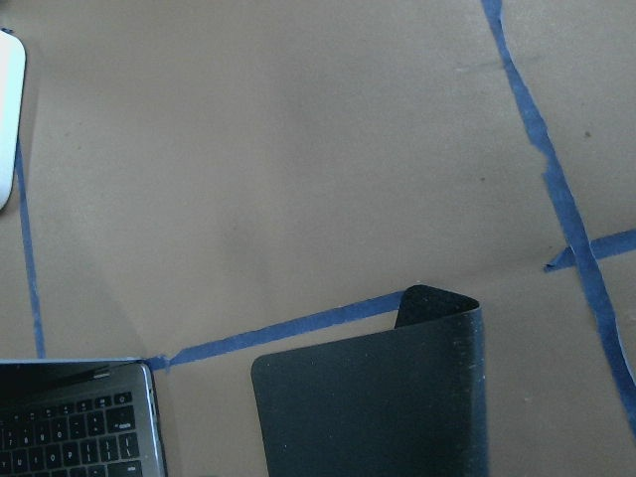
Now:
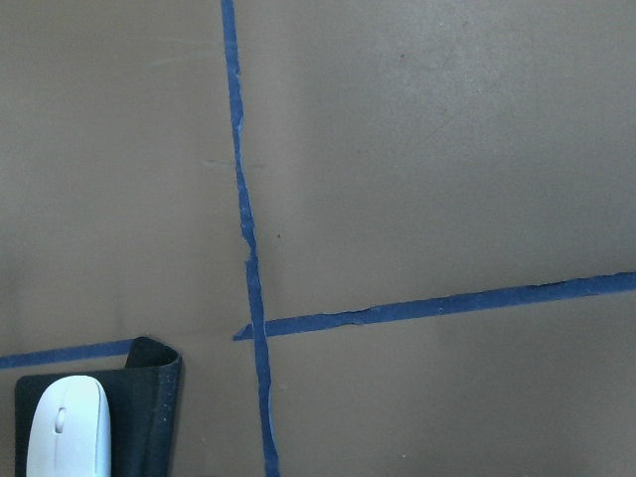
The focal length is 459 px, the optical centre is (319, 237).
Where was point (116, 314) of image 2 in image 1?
[370, 266]
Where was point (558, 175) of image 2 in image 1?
out of view
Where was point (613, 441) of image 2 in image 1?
out of view
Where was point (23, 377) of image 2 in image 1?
[259, 357]
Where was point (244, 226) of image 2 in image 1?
[533, 131]
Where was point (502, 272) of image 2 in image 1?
out of view
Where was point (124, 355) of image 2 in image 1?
[391, 312]
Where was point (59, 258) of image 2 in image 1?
[281, 216]
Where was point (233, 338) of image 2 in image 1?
[545, 268]
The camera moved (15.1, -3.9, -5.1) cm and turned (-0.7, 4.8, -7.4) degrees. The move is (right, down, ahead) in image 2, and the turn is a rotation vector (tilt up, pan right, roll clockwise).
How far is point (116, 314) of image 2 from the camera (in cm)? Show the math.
Same point in image 1: (370, 266)
Lens distortion: small
With the camera's turn undone = (370, 266) rotated by (0.7, -4.8, 7.4) degrees = (328, 264)
Shift in x = 328 - 116 = 212 px
Pixels from centre = 328 - 319 = 9 px
Depth = (focal length * move right - pixels from centre * move ahead) / shift = (459 * 15.1 - 9 * (-5.1)) / 212 = (6930.9 - (-45.9)) / 212 = 6976.8 / 212 = 32.9 cm
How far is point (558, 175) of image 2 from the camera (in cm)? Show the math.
Same point in image 1: out of view, so can't triangulate
Estimated depth: about 25.5 cm
